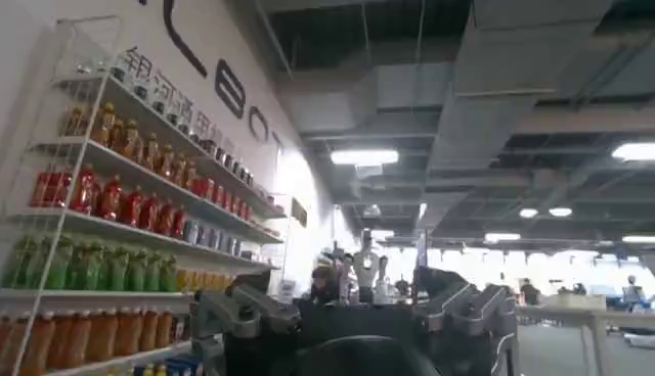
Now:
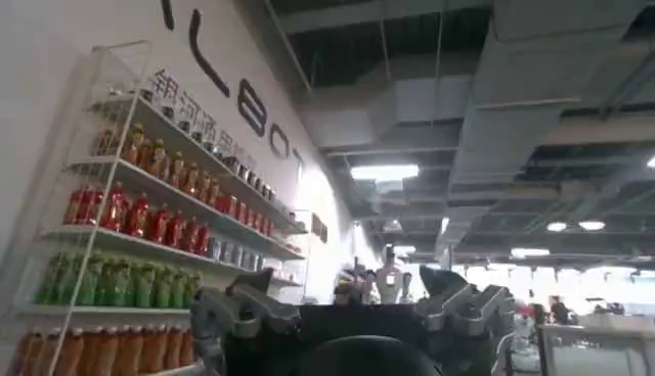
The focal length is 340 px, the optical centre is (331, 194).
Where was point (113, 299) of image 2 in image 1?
[85, 283]
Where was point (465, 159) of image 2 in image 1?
[443, 146]
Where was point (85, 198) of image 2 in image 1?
[53, 180]
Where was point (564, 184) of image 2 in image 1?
[536, 172]
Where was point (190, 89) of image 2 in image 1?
[165, 68]
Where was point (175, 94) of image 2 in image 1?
[149, 73]
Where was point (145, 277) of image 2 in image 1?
[119, 260]
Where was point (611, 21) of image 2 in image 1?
[584, 15]
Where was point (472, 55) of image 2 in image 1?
[453, 42]
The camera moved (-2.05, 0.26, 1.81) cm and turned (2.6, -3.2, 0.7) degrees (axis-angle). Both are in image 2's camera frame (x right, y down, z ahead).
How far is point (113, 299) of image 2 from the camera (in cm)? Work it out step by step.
In image 1: (85, 283)
Lens distortion: small
Corrected for the turn = (85, 283) rotated by (-2.6, 3.2, -0.7) degrees = (111, 299)
Disparity in x = 111 − 113 = -2 px, too small to triangulate
Depth ≈ 145.6 cm
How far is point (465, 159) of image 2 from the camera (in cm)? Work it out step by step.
In image 1: (443, 146)
Lens distortion: small
Corrected for the turn = (443, 146) rotated by (-2.6, 3.2, -0.7) degrees = (463, 159)
Disparity in x = 463 − 465 = -2 px, too small to triangulate
Depth ≈ 563.3 cm
